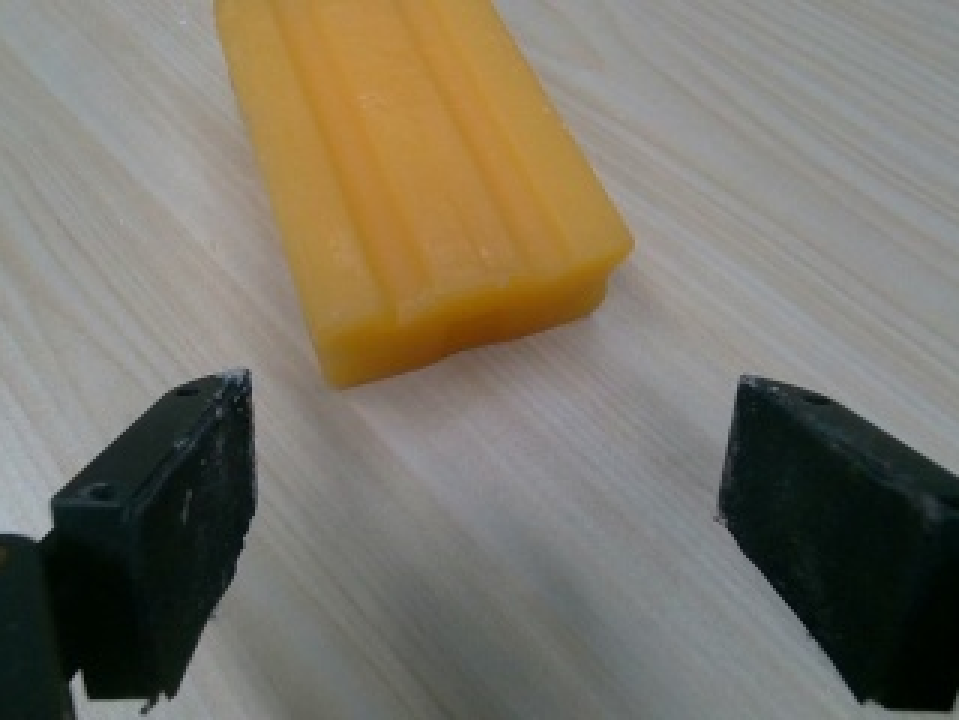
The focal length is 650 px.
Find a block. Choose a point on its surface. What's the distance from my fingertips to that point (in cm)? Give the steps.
Where the fingertips would meet: at (476, 397), depth ≈ 11.2 cm
Block: at (421, 166), depth ≈ 14.5 cm
Forward = object depth - fingertip depth = 14.5 - 11.2 = 3.3 cm
Right of the fingertips ≈ -1.0 cm
Down from the fingertips ≈ -4.9 cm
Total distance = √(forward² + right² + down²) = √(3.3² + (-1.0)² + (-4.9)²) = 6.0 cm
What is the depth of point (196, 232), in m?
0.170
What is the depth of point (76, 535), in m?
0.063
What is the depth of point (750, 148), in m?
0.194
